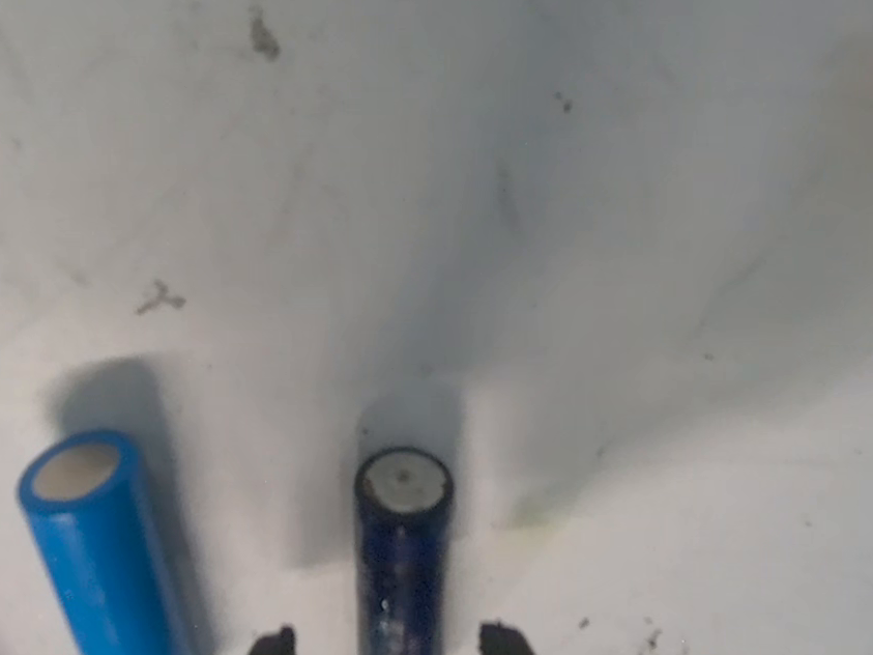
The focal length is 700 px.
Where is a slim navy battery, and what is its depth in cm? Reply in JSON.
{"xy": [400, 599], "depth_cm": 9.4}
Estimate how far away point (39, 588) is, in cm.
10.1
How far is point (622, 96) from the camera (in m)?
0.08
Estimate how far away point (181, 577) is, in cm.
10.3
